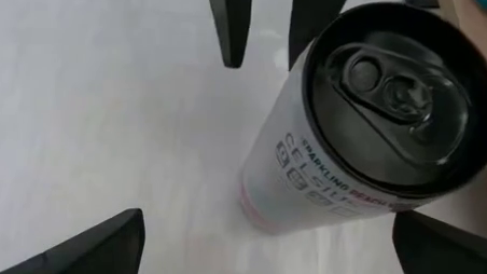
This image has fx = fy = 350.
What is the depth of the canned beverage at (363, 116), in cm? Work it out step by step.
Actual size ≈ 5.8 cm
Endpoints: (344, 13), (382, 214)
Size in the image = √((382 - 344)² + (214 - 13)²) = 205 px
Distance = focal length × actual size / size in the image = 350 × 5.8 / 205 = 9.9 cm
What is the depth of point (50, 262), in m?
0.070
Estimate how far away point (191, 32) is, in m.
0.264
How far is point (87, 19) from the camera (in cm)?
25.7
